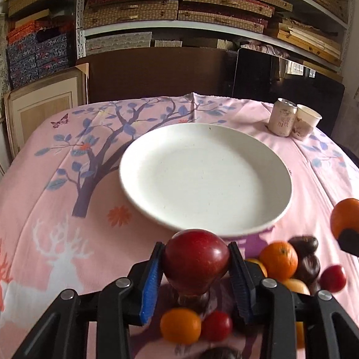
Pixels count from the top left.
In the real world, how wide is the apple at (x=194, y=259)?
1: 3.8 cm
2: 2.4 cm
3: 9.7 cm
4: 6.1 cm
1: 3.8 cm
